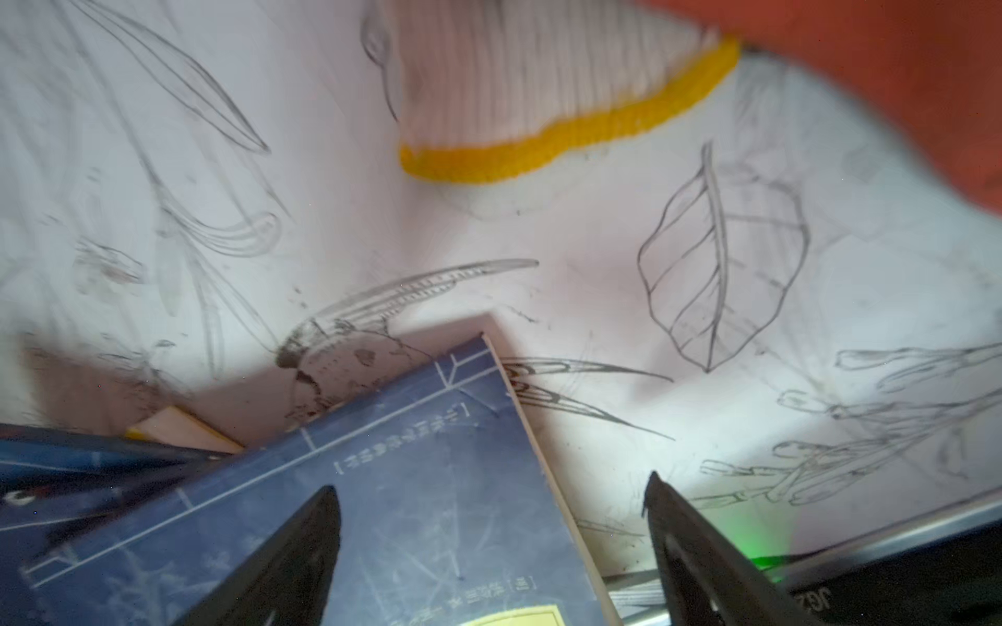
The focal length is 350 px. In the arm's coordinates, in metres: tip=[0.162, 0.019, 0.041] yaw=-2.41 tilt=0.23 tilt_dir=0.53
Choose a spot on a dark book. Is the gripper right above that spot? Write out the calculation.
Dark book: pixel (464, 546)
Where the gripper would land: (500, 454)
Offset right in the picture ≈ -0.010 m
Offset up in the picture ≈ -0.032 m
Picture right, in the arm's axes = (cos(yaw), sin(yaw)) = (cos(-2.41), sin(-2.41)) = (-0.744, -0.668)
Picture up, in the arm's axes = (-sin(yaw), cos(yaw)) = (0.668, -0.744)
Move = offset right × picture right + offset up × picture up = -0.010 × (-0.744, -0.668) + (-0.032) × (0.668, -0.744) = (-0.014, 0.030) m
New position = tip + move = (0.162, 0.019) + (-0.014, 0.030) = (0.148, 0.049) m
Distance to move = √((-0.014)² + 0.030²) = 0.033 m
Lined up (within 0.02 m)? 0.033 ≥ 0.02, so no
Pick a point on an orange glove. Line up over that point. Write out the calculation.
Orange glove: pixel (892, 55)
Where the gripper would land: (500, 454)
Offset right in the picture ≈ 0.067 m
Offset up in the picture ≈ 0.096 m
Picture right, in the arm's axes = (cos(yaw), sin(yaw)) = (cos(-2.41), sin(-2.41)) = (-0.744, -0.668)
Picture up, in the arm's axes = (-sin(yaw), cos(yaw)) = (0.668, -0.744)
Move = offset right × picture right + offset up × picture up = 0.067 × (-0.744, -0.668) + 0.096 × (0.668, -0.744) = (0.014, -0.116) m
New position = tip + move = (0.162, 0.019) + (0.014, -0.116) = (0.176, -0.097) m
Distance to move = √(0.014² + (-0.116)²) = 0.117 m
Lined up before the move (within 0.02 m)? 0.117 ≥ 0.02, so no
